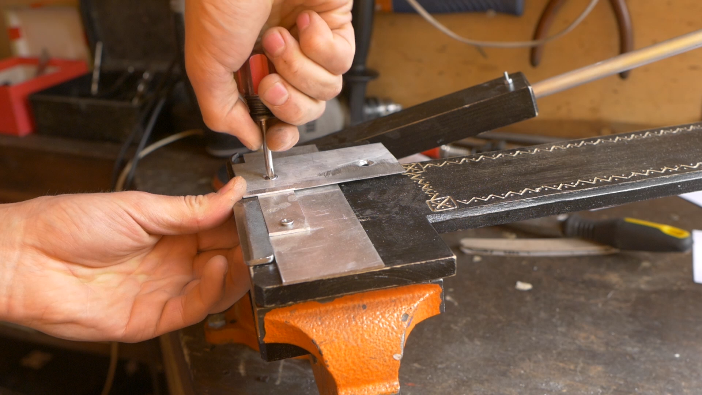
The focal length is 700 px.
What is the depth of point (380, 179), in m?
0.56
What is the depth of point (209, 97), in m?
0.52
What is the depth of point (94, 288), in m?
0.57
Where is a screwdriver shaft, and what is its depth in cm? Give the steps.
Location: (267, 153)
Edges: (262, 119), (271, 179)
Size in the image = sqrt((271 - 262)^2 + (179 - 119)^2) = 61 px
True size ≈ 4.7 cm
Depth = focal length * true size / size in the image = 700 * 4.7 / 61 = 53.9 cm
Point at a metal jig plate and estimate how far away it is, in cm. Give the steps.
Location: (319, 169)
Edges: (235, 173), (396, 160)
Size in the image = sqrt((396 - 235)^2 + (173 - 160)^2) = 162 px
True size ≈ 13.2 cm
Depth = focal length * true size / size in the image = 700 * 13.2 / 162 = 57.0 cm
